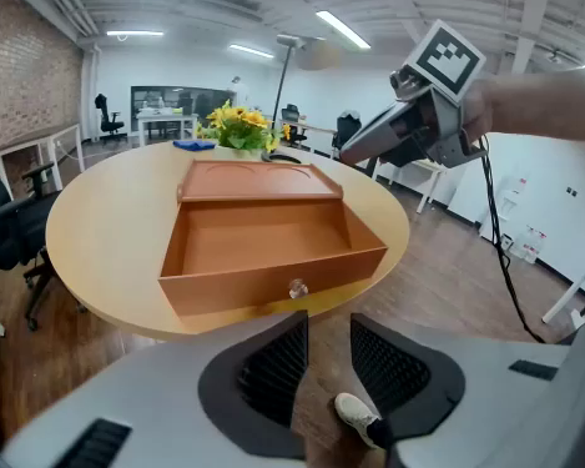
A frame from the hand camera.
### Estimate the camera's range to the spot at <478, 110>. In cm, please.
10.2 cm

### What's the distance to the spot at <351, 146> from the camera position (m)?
0.185 m

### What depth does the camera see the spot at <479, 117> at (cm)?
10.9 cm

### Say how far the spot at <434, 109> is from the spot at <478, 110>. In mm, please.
51 mm

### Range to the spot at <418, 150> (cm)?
16.6 cm

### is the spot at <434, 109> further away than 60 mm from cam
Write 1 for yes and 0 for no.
1

